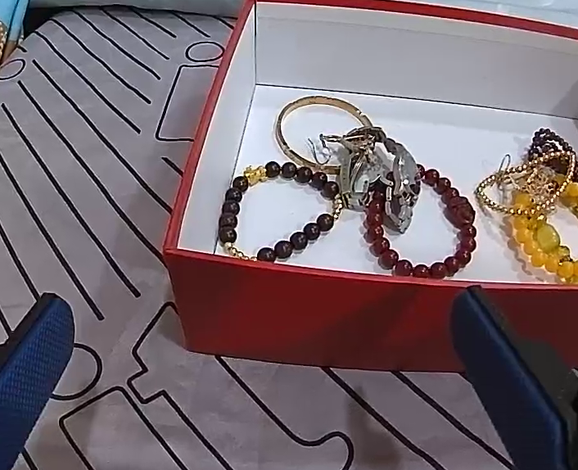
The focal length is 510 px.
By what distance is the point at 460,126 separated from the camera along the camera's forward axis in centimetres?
28.4

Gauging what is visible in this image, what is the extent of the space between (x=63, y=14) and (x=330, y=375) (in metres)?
0.348

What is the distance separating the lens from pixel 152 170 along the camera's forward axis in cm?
25.0

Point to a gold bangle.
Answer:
(313, 119)

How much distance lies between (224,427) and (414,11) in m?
0.229

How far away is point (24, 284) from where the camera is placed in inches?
7.91

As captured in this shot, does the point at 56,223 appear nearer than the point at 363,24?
Yes

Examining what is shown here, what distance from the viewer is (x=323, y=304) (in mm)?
150

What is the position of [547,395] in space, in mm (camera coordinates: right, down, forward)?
(43, 28, 73)

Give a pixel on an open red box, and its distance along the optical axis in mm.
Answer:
(394, 324), 158 mm

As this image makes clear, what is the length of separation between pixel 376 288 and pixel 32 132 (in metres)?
0.223

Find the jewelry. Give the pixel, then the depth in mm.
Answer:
[422,192], 249 mm

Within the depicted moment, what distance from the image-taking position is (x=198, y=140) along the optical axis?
6.92 inches

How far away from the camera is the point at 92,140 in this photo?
0.854ft

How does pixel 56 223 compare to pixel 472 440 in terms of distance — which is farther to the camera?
pixel 56 223

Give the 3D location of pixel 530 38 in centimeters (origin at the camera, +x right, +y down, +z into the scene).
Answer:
(14.6, -11.0, 25.8)

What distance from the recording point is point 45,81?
11.61 inches

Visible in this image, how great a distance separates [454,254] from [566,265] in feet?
0.179

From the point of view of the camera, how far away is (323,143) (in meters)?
0.267

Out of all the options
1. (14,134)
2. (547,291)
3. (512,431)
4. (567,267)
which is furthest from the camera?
(14,134)
